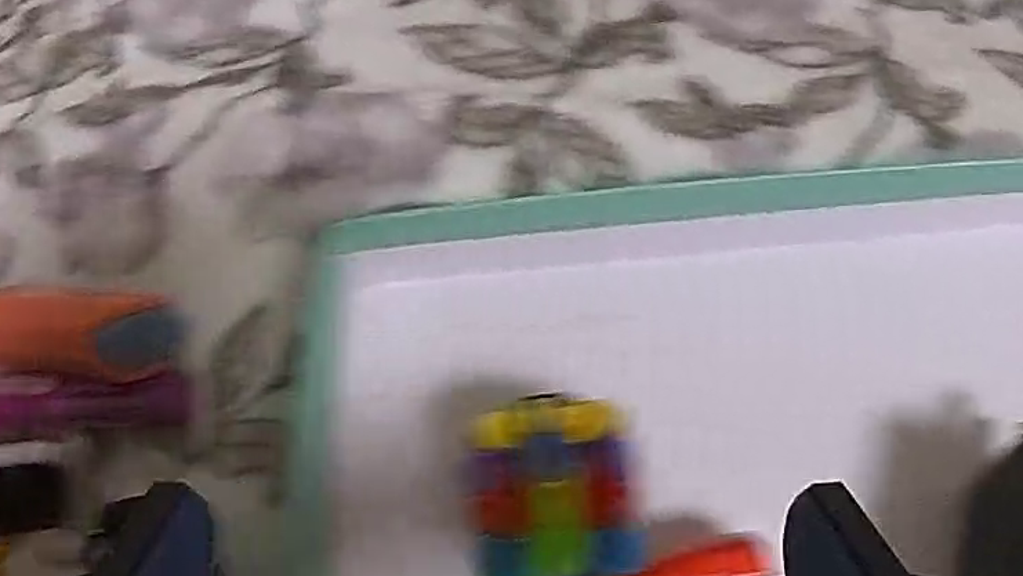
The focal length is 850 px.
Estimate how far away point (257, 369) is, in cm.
23.8
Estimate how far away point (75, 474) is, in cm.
21.5
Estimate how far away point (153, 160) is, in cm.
28.2
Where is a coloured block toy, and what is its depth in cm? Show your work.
Pixel: (552, 492)
Edges: (472, 503), (630, 483)
Size in pixels = sqrt((630 - 472)^2 + (503 - 483)^2) = 159 px
Real size ≈ 3.4 cm
Depth = focal length * real size / size in pixels = 850 * 3.4 / 159 = 18.2 cm
